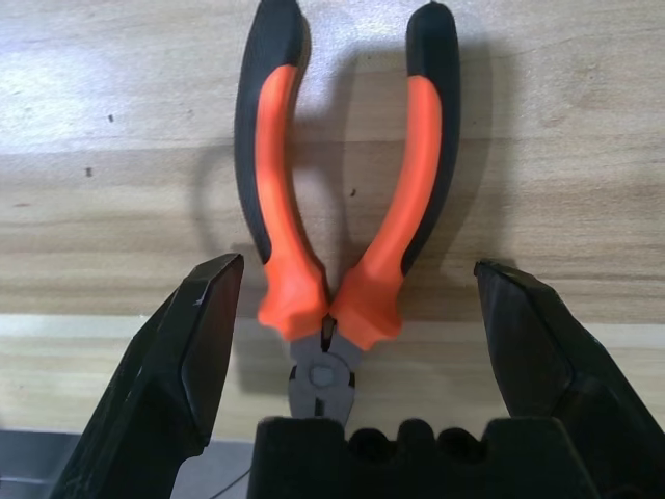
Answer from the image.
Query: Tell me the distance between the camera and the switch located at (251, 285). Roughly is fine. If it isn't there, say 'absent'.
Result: absent
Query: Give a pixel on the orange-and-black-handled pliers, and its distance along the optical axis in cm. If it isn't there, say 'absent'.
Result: (291, 282), 11 cm
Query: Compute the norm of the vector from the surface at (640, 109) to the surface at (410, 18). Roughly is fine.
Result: 7 cm.
